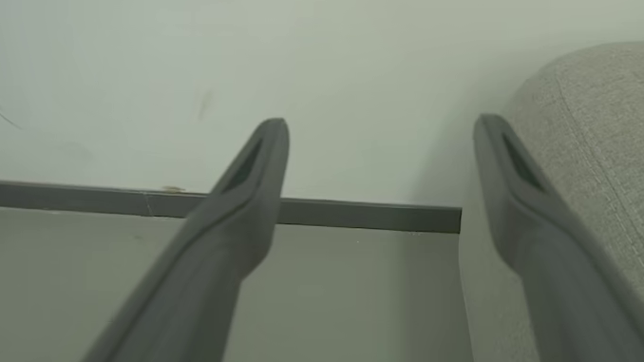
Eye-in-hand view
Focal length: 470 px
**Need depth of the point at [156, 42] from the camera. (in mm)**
472 mm

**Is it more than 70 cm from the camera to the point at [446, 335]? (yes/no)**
No

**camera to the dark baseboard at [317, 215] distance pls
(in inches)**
23.8 in

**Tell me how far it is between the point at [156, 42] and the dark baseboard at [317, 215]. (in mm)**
276 mm

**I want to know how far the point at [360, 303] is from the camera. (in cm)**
53.5 cm

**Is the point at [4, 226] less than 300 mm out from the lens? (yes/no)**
No

